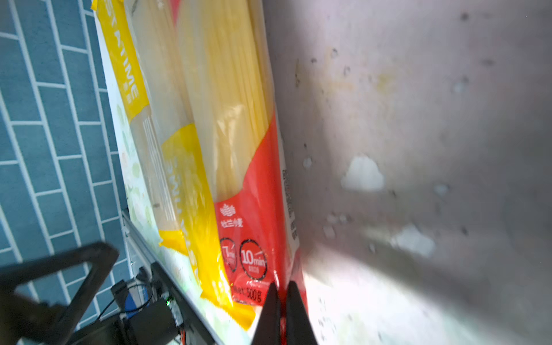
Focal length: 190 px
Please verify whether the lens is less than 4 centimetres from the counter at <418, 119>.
no
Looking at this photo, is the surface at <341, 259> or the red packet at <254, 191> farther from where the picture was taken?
That would be the surface at <341, 259>.
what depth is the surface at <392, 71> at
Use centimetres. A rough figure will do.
It's about 8 centimetres away.
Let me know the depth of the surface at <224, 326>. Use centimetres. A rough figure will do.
Looks like 23 centimetres.
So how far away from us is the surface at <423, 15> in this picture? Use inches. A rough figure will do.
The depth is 3 inches.
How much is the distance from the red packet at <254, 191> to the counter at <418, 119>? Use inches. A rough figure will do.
Approximately 3 inches.
